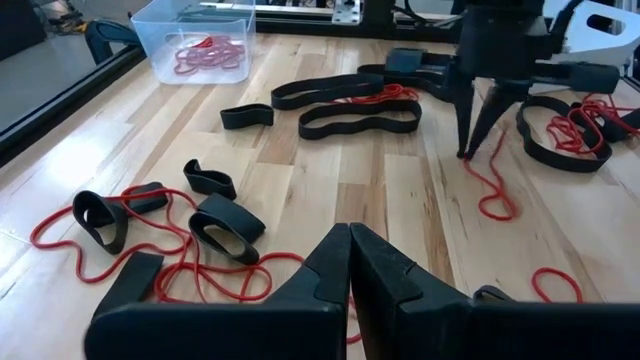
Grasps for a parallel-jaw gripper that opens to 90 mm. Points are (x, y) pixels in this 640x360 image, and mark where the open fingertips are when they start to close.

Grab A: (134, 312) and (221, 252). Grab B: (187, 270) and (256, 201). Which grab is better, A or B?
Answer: B

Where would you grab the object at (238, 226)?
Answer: [[197, 264], [256, 208]]

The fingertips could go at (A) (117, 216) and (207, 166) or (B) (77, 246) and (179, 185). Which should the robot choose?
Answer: B

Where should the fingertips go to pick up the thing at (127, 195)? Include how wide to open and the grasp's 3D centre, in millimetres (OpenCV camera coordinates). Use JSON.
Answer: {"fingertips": [[84, 252], [162, 178]], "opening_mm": 84, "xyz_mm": [-154, 23, 255]}

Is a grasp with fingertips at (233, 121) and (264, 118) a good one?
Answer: No

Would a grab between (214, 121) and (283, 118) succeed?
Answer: Yes

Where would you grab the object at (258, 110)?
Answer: [[213, 126], [282, 115]]

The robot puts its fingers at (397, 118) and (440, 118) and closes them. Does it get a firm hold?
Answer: Yes

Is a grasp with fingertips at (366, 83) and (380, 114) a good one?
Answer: No

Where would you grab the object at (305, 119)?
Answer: [[361, 101], [378, 138]]

